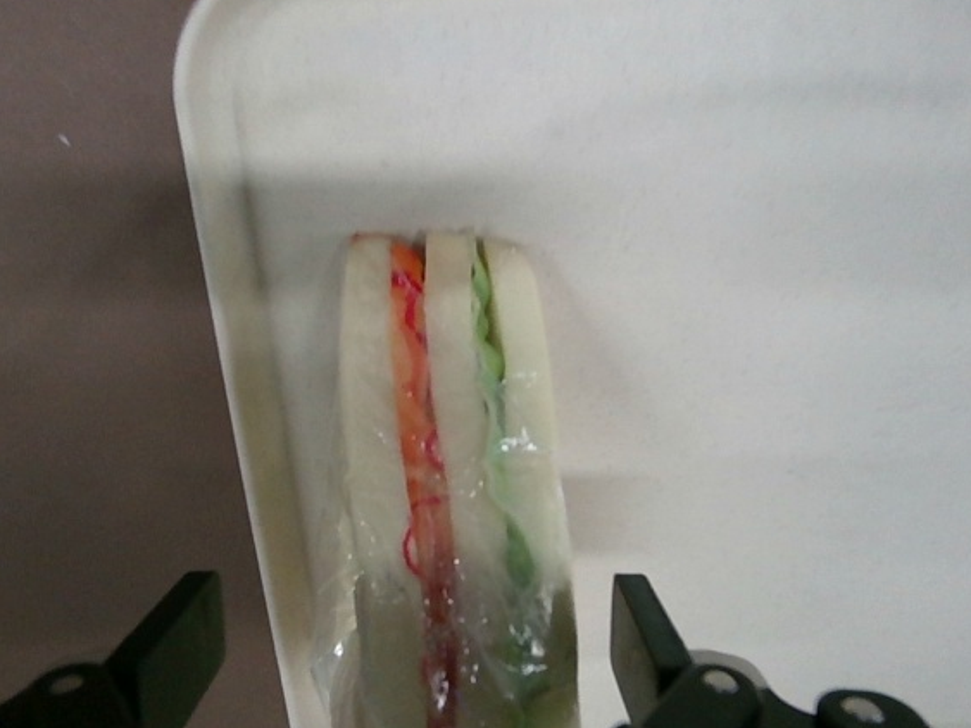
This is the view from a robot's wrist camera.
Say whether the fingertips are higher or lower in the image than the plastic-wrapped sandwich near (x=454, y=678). higher
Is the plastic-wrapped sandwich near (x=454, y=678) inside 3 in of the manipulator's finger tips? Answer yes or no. yes
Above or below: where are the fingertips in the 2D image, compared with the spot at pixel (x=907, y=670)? above
